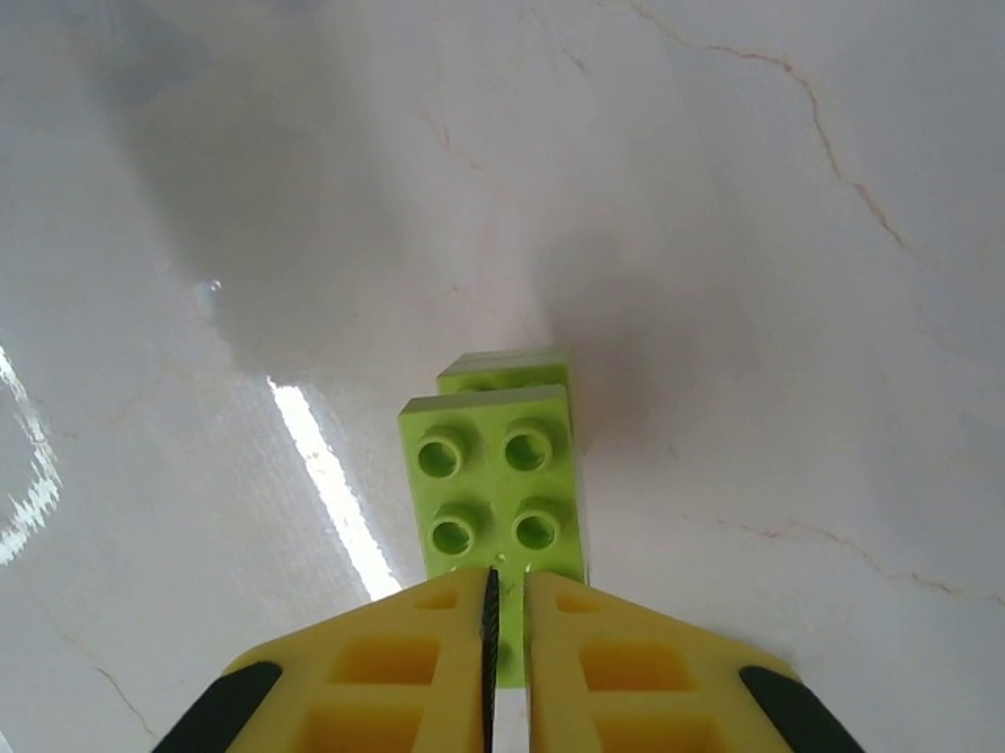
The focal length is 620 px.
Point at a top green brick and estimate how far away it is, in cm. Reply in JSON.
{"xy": [495, 479], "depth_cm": 11.7}
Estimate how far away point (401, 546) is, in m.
0.240
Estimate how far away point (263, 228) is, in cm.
22.3
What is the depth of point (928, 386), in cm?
20.5
